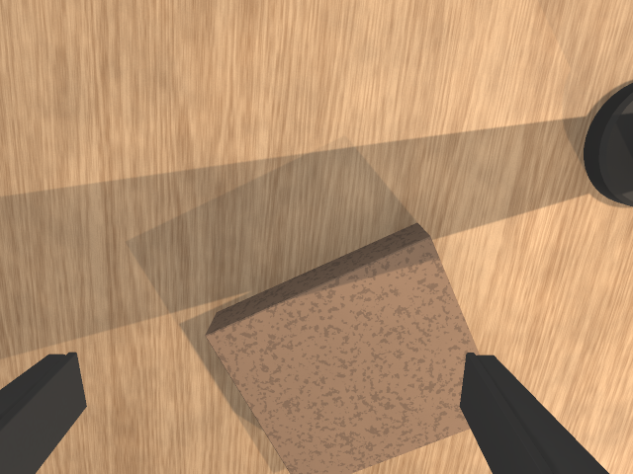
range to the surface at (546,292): 33 cm
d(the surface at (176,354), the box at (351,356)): 15 cm
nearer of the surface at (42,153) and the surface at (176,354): the surface at (42,153)
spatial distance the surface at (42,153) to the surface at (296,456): 30 cm
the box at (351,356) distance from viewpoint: 30 cm
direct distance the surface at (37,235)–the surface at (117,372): 13 cm
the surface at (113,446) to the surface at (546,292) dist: 39 cm
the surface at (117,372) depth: 35 cm
